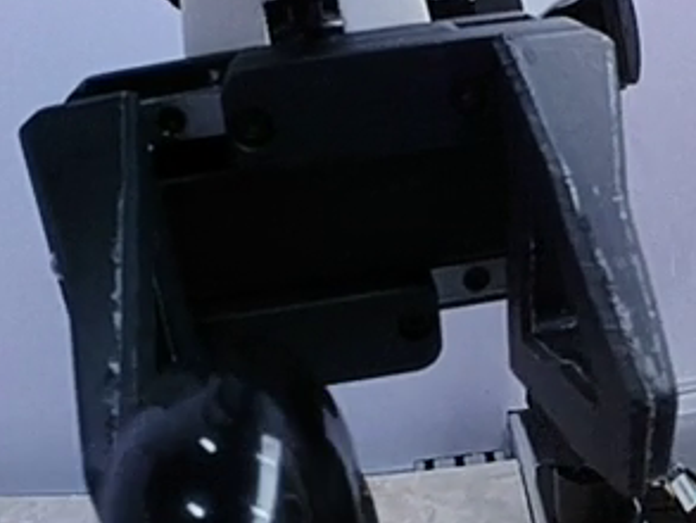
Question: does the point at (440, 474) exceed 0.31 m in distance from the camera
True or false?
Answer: True.

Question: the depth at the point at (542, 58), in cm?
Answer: It's about 13.6 cm away.

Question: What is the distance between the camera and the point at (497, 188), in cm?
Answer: It's about 15.9 cm away.

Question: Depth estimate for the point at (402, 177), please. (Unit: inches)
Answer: Roughly 6.2 in from the viewpoint.

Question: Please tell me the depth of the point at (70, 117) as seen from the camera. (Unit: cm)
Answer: 13.6 cm, roughly.

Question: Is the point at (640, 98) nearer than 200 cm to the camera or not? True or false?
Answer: True.

